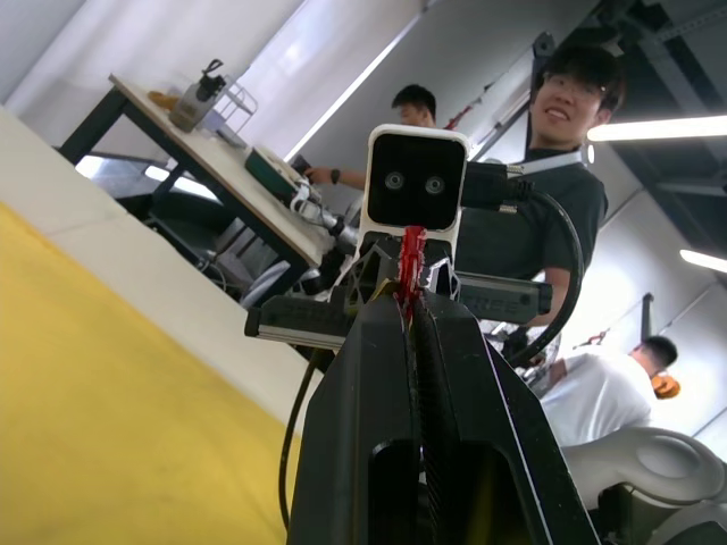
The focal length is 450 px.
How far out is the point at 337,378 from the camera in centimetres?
7.0

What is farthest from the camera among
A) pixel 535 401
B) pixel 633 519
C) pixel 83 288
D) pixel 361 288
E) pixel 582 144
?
pixel 582 144

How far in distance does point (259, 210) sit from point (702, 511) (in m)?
1.118

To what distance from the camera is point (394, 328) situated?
75 mm

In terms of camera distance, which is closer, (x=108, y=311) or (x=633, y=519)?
(x=633, y=519)

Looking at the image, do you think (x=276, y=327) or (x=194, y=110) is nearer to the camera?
(x=276, y=327)

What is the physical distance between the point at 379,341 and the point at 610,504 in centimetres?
34.3

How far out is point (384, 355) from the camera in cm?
6.9

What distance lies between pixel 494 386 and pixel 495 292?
0.501 feet

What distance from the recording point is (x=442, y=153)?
0.645 ft

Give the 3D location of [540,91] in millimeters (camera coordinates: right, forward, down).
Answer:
(391, 994, -405)

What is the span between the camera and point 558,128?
38.73 inches

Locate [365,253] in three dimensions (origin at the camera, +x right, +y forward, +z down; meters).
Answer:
(0.000, 0.192, -0.008)

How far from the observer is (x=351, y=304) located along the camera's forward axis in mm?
180

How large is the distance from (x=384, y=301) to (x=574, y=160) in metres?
1.032

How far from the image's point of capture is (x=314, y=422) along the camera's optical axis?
0.218 ft

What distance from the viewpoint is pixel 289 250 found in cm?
124.7

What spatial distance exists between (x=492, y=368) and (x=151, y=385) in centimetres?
40.7

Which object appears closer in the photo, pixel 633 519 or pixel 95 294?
pixel 633 519

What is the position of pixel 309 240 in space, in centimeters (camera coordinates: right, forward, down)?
(-18.0, 143.6, -10.2)

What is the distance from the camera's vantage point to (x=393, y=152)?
20.1 centimetres

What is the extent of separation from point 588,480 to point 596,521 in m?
0.028

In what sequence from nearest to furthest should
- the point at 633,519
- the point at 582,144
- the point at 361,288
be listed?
the point at 361,288
the point at 633,519
the point at 582,144
